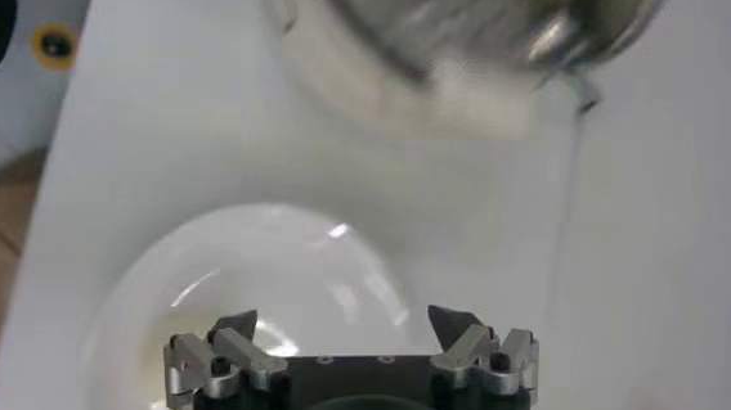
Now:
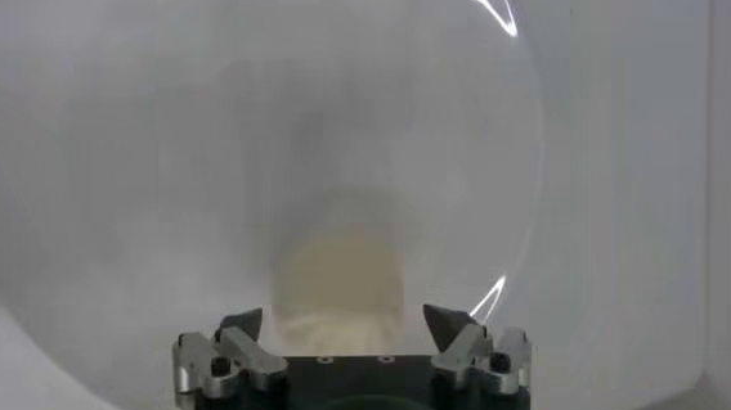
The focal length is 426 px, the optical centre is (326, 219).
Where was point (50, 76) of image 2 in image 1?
[150, 293]
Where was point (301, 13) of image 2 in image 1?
[288, 284]
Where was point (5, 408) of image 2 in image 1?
out of view
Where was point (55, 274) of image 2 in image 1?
[110, 395]
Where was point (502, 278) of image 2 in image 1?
out of view
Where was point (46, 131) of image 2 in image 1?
[137, 319]
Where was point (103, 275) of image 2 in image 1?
[133, 401]
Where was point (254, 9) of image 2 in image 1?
[263, 278]
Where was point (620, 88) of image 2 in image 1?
hidden
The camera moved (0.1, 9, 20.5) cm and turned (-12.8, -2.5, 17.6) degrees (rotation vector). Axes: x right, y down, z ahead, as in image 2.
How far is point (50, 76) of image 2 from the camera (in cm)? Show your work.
Match in image 1: (150, 293)
Lens distortion: small
Corrected for the turn = (150, 293) rotated by (12.8, 2.5, -17.6) degrees = (190, 243)
Shift in y = 243 - 76 = 167 px
Pixels from centre = 243 - 219 = 24 px
Depth = (focal length × move down - pixels from centre × move ahead) / shift = (426 × 9 - 24 × 20.5) / 167 = (3834 - 492) / 167 = 3342 / 167 = 20.0 cm
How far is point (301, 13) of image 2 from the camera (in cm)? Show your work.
Match in image 1: (288, 284)
Lens distortion: small
Corrected for the turn = (288, 284) rotated by (12.8, 2.5, -17.6) degrees = (313, 195)
Shift in y = 195 - 13 = 182 px
Pixels from centre = 195 - 219 = -24 px
Depth = (focal length × move down - pixels from centre × move ahead) / shift = (426 × 9 - (-24) × 20.5) / 182 = (3834 - (-492)) / 182 = 4326 / 182 = 23.8 cm
